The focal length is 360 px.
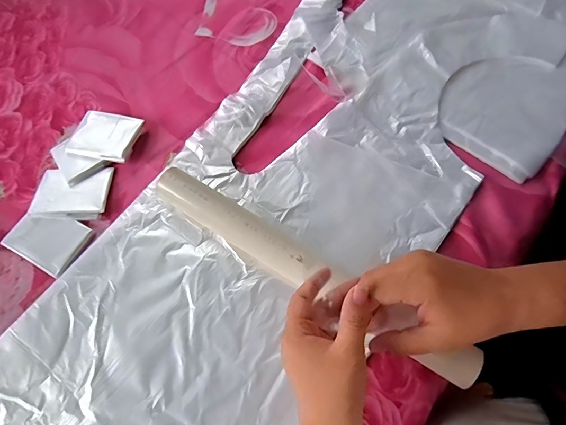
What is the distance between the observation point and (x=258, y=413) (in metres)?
0.342

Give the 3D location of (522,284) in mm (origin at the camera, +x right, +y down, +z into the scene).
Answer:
(178, 53, 268)

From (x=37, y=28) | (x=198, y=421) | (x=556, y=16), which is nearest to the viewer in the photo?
(x=198, y=421)

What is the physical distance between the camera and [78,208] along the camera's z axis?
414 mm

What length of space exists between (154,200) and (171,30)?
27.0 cm

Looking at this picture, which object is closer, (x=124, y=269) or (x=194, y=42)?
(x=124, y=269)

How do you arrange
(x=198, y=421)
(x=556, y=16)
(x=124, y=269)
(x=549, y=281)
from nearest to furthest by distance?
(x=549, y=281), (x=198, y=421), (x=124, y=269), (x=556, y=16)

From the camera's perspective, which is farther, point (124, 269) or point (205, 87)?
point (205, 87)

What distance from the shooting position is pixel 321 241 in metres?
0.395

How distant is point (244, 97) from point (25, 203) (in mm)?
292

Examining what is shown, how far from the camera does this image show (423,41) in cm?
47.0

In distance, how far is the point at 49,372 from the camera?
35.9 centimetres

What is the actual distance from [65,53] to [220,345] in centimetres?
46.2

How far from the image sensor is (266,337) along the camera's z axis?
364 millimetres

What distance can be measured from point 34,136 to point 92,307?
248 millimetres

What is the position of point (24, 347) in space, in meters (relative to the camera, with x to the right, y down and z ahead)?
(-0.263, 0.137, 0.366)

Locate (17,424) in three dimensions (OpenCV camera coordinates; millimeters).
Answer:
(-251, 200, 341)

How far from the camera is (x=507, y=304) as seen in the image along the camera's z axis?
0.843ft

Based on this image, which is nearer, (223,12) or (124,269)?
(124,269)

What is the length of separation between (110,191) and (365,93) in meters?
0.336

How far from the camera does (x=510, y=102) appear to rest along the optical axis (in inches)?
17.35

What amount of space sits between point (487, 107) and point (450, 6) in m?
0.166

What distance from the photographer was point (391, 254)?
0.383m
